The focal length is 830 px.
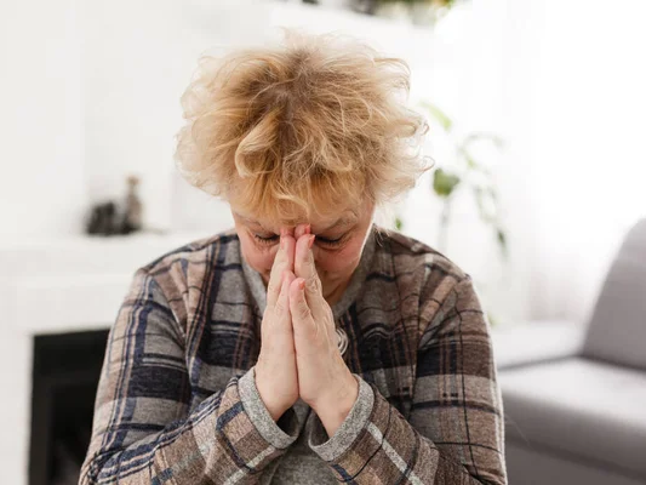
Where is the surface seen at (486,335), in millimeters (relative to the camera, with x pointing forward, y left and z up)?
(1163, -231, -131)

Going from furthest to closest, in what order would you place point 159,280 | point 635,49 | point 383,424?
point 635,49 > point 159,280 > point 383,424

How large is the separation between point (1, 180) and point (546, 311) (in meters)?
2.54

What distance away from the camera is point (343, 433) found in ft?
3.18

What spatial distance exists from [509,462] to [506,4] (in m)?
2.31

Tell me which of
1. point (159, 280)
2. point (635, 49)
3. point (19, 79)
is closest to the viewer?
point (159, 280)

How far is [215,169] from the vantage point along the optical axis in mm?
1058

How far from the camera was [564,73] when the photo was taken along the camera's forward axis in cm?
385

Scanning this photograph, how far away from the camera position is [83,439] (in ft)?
9.90

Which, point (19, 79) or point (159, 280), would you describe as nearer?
point (159, 280)

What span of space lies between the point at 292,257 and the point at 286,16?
8.22 ft

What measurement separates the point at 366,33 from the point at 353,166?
264 cm

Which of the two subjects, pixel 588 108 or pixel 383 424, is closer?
pixel 383 424

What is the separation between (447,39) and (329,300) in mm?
3038

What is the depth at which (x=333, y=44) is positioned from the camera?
1.11m

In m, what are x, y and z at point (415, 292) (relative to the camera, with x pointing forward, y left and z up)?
(1.18, -0.13, -0.07)

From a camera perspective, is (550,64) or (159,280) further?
(550,64)

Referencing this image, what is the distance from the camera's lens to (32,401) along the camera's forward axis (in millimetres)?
2677

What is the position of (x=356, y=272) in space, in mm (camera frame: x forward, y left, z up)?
(1210, -50, -44)

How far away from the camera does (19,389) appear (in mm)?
2636

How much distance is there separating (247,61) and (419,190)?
9.98ft

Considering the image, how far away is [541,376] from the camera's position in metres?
2.80

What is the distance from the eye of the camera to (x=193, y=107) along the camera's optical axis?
3.64ft
